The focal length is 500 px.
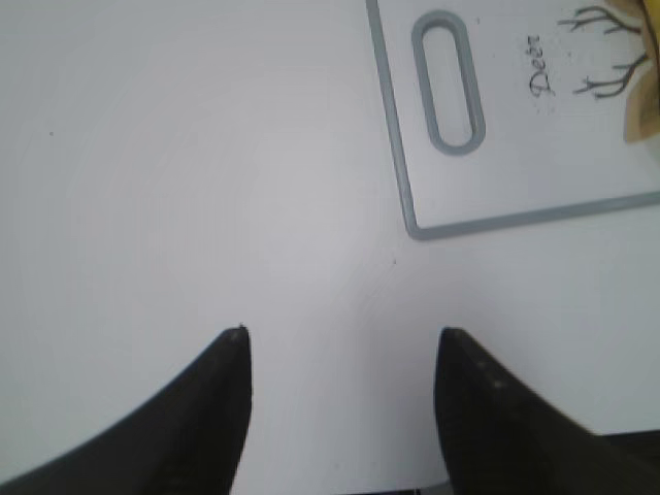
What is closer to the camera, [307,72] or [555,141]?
[555,141]

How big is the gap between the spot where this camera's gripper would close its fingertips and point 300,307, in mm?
249

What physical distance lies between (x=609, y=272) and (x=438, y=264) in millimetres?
116

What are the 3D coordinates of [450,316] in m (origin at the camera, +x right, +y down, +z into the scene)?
(0.083, 0.059, 0.359)

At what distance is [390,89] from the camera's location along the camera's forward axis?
36.9 centimetres

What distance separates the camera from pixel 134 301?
375 mm

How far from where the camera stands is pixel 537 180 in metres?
0.355

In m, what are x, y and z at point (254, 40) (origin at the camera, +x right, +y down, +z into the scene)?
(-0.060, -0.145, 0.385)

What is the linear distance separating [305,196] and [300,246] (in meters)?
0.037

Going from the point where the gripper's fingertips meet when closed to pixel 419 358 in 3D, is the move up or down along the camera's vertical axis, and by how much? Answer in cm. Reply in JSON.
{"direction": "down", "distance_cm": 5.6}

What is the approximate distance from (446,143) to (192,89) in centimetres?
19.4

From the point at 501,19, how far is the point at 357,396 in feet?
0.945

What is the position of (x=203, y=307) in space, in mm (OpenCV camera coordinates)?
(-95, 55, 371)

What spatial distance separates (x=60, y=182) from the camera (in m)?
0.386

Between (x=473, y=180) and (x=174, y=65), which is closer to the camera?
(x=473, y=180)

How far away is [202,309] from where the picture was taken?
0.371 metres

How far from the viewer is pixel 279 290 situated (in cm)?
36.8

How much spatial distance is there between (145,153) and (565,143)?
305 millimetres

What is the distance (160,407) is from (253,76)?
1.097 feet

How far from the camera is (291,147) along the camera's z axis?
37.6 cm

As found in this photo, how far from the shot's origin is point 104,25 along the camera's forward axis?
1.294 feet

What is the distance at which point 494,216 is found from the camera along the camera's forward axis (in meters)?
0.356

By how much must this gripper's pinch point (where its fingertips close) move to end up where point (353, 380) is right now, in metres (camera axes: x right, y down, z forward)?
(0.012, 0.072, 0.239)

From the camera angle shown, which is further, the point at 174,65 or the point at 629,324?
the point at 174,65

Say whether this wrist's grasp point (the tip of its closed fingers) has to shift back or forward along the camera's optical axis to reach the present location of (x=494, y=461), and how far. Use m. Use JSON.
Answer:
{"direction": "back", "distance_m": 0.038}
